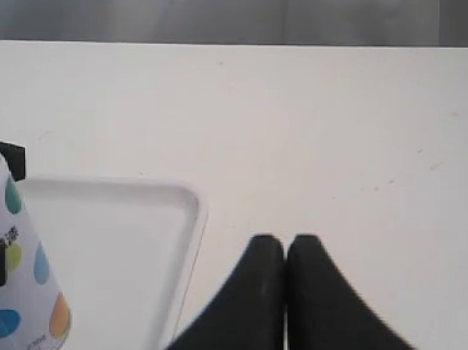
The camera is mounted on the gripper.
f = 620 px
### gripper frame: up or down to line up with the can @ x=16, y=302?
Go down.

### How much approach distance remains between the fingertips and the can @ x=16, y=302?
0.180 metres ahead.

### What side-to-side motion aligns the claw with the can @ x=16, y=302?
Approximately 0.137 metres left.

